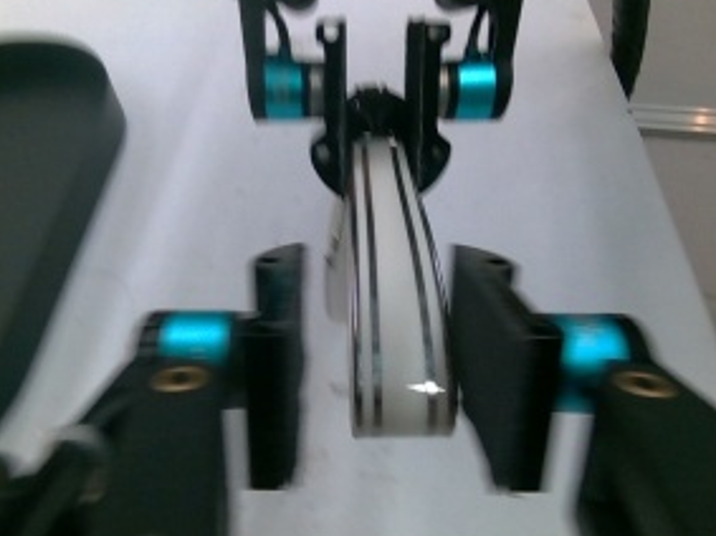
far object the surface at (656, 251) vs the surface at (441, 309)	The surface at (656, 251).
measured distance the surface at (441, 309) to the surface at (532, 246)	207 mm.
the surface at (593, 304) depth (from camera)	259 mm.
